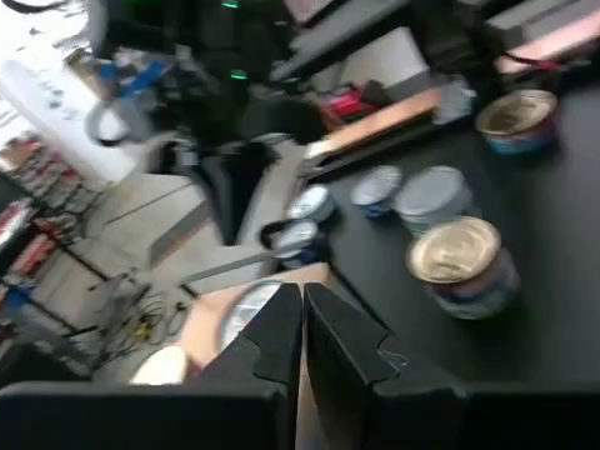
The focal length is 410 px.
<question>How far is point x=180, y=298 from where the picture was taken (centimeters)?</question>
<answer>264</answer>
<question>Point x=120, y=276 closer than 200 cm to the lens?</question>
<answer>no</answer>
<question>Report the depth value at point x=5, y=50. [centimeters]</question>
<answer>412</answer>
